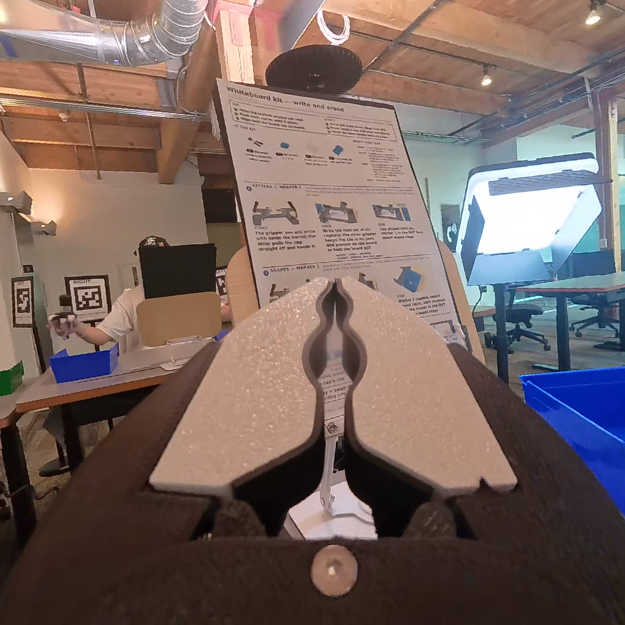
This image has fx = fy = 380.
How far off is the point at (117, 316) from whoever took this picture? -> 6.4 feet
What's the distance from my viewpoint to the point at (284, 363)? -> 0.3 feet
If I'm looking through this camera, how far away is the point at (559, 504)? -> 0.2 feet
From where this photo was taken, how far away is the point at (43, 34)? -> 8.0 feet
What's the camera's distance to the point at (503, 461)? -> 0.2 feet
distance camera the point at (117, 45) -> 8.6 feet
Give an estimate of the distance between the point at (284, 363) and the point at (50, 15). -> 11.2 feet
